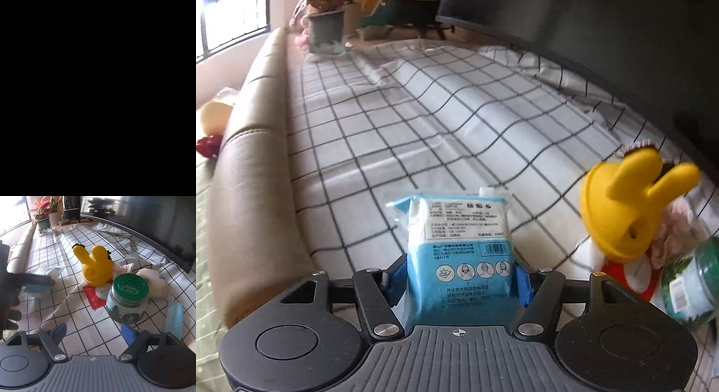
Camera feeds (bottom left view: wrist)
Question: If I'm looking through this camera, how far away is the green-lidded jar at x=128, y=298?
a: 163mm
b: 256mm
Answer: a: 163mm

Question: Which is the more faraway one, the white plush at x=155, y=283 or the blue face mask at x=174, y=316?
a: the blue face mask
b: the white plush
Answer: b: the white plush

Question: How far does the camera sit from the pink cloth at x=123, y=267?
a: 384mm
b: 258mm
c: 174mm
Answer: b: 258mm

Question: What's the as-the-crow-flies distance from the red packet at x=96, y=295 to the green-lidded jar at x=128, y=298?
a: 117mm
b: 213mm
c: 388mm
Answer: a: 117mm

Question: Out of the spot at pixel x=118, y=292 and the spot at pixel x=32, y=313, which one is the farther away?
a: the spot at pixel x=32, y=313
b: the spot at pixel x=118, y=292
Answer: a: the spot at pixel x=32, y=313

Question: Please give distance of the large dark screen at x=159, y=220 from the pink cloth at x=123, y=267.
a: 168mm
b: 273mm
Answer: a: 168mm

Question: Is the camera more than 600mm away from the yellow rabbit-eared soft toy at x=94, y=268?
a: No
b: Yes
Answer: a: No

